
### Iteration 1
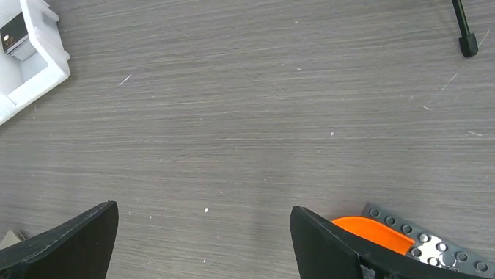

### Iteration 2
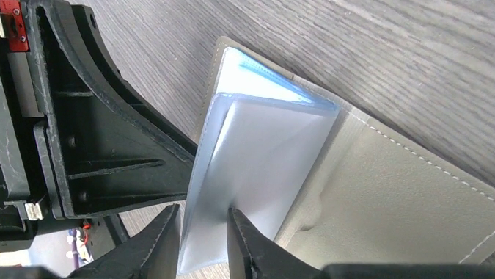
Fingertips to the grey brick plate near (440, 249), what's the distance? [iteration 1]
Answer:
26.9 centimeters.
